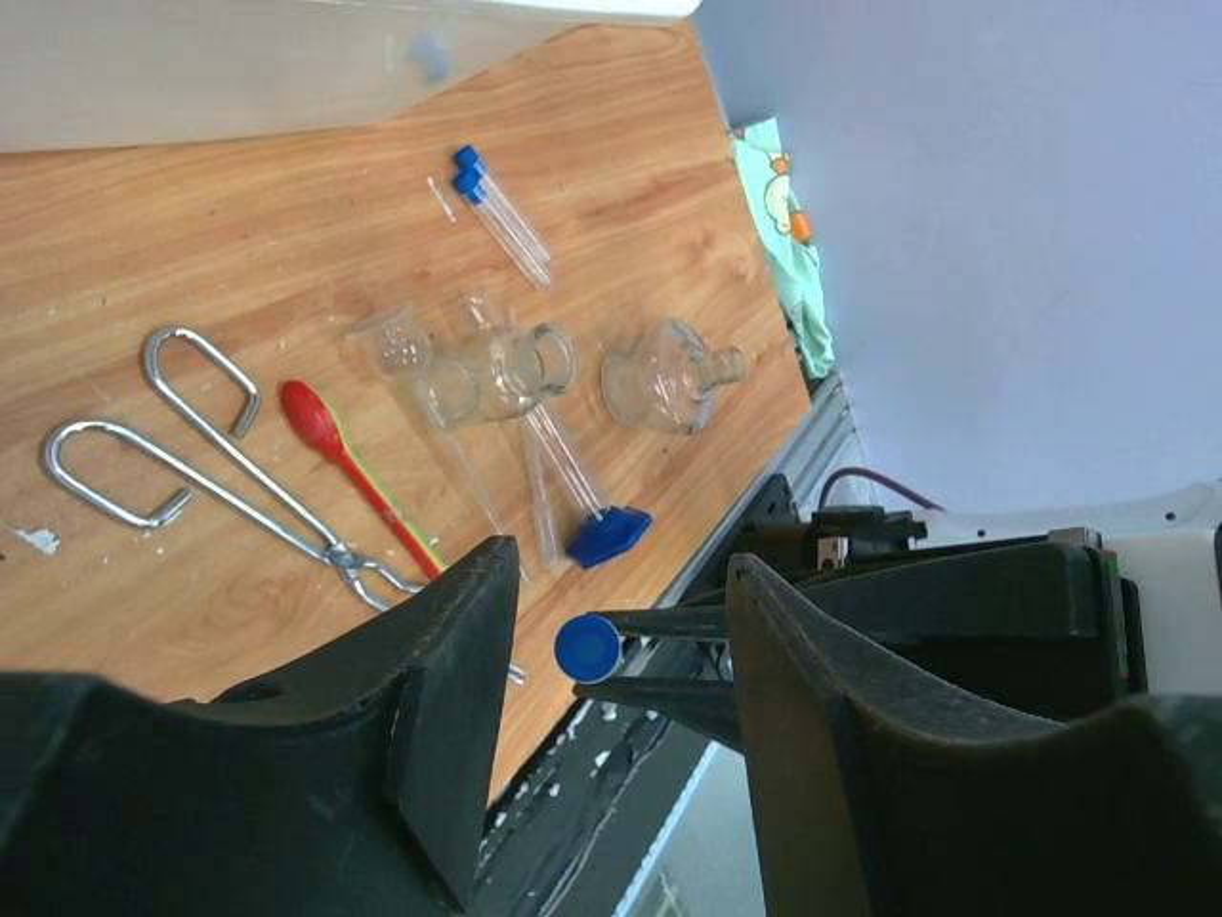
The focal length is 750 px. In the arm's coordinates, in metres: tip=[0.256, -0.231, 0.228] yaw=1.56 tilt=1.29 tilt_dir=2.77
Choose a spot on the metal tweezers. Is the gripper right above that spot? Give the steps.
Metal tweezers: at (337, 554)
Going straight down, the gripper lands at: (183, 591)
Gap right in the picture ≈ 0.062 m
Gap up in the picture ≈ 0.021 m
Picture right, in the arm's axes = (cos(yaw), sin(yaw)) = (cos(1.56), sin(1.56)) = (0.011, 1.000)
Picture up, in the arm's axes = (-sin(yaw), cos(yaw)) = (-1.000, 0.011)
Move = gap right × picture right + gap up × picture up = 0.062 × (0.011, 1.000) + 0.021 × (-1.000, 0.011) = (-0.020, 0.062) m
New position = tip + move = (0.256, -0.231) + (-0.020, 0.062) = (0.236, -0.169) m
Distance to move = √((-0.020)² + 0.062²) = 0.065 m
Lined up (within 0.02 m)? 0.065 ≥ 0.02, so no
